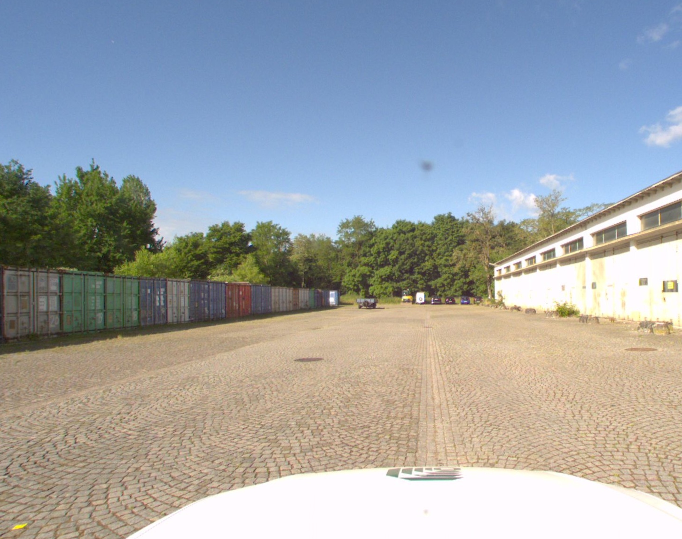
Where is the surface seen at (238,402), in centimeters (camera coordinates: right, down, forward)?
(-144, 194, 694)

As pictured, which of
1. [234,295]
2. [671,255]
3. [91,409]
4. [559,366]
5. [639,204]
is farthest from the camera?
[234,295]

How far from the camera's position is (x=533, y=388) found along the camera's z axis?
658cm

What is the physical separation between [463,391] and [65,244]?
1784 inches

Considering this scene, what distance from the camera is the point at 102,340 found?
59.2 ft

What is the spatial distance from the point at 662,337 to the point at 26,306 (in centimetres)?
2116

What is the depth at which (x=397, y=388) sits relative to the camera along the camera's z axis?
24.7ft

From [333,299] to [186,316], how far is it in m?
51.2

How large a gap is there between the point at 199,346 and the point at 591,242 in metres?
21.4

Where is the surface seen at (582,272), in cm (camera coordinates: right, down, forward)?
(1509, 16, 2631)

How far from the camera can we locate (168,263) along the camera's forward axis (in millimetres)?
36841

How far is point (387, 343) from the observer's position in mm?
14845

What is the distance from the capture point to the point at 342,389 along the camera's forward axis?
293 inches

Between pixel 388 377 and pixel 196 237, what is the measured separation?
246 feet

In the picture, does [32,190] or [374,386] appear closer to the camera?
[374,386]

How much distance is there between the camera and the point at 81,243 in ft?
169

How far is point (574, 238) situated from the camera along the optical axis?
27.4 m

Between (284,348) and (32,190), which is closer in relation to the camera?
(284,348)

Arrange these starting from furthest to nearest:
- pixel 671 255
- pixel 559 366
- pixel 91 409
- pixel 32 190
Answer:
1. pixel 32 190
2. pixel 671 255
3. pixel 559 366
4. pixel 91 409

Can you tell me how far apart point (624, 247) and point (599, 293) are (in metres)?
3.97

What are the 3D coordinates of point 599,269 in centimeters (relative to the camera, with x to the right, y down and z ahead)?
(1453, 0, 2348)

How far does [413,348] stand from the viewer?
13.3m
